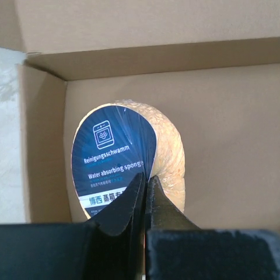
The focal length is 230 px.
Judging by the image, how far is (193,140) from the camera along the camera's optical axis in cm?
23.7

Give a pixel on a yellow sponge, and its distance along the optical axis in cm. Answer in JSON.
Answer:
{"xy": [167, 145], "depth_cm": 14.9}

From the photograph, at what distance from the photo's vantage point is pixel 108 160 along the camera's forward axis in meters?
0.17

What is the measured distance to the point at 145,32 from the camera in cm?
18.0

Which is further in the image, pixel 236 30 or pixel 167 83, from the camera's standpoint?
pixel 167 83

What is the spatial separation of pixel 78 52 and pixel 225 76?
146 mm

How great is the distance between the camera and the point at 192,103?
237 mm

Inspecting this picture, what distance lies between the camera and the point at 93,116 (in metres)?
0.18

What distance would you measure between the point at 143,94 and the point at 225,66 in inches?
3.54

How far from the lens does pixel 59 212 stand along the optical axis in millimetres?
237

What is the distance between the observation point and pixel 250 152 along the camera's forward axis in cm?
22.8

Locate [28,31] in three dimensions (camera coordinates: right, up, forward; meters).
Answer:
(-0.091, 0.089, 0.193)

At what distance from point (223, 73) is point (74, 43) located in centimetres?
14.7

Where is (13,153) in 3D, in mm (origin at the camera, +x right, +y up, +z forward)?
(-142, -16, 268)

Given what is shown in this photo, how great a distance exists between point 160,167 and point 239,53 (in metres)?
0.13

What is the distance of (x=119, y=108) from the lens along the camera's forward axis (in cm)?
16.1
